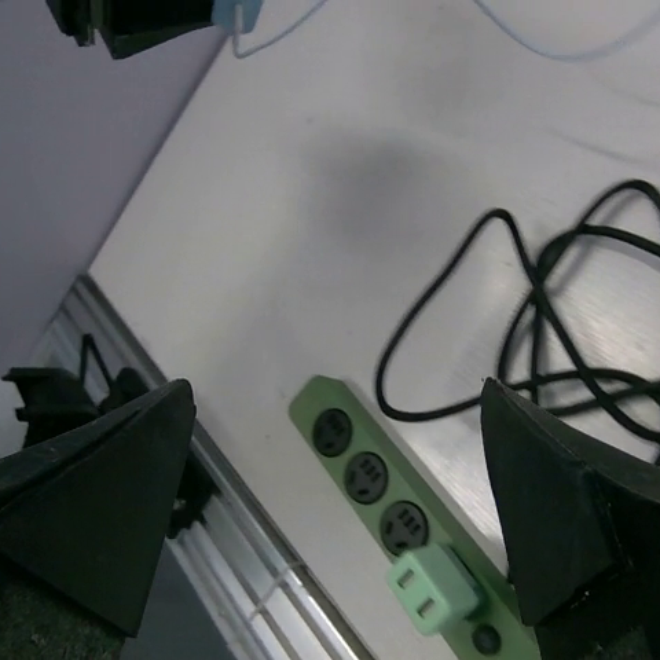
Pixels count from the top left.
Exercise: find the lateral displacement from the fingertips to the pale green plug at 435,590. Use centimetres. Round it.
Roughly 5 centimetres right.
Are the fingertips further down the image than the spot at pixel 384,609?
No.
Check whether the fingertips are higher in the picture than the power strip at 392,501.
Yes.
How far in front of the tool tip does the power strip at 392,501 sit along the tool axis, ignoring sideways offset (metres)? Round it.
0.07 metres.
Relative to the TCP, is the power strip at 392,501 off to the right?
Yes
